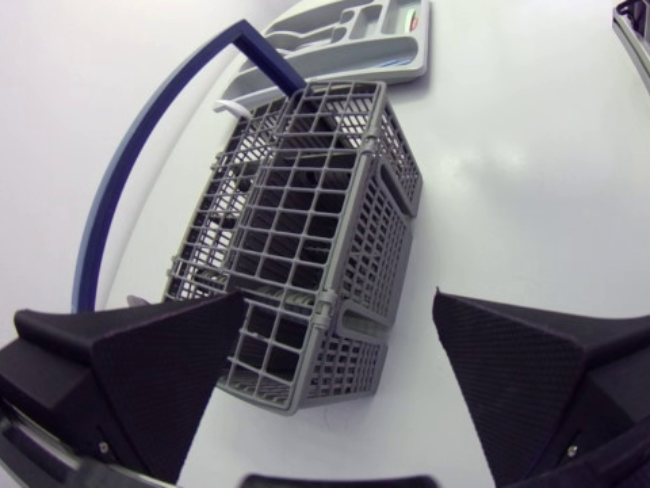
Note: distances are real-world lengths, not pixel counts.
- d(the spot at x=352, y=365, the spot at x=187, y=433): 14 centimetres
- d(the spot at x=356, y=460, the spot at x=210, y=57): 31 centimetres
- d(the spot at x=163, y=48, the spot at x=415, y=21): 59 centimetres
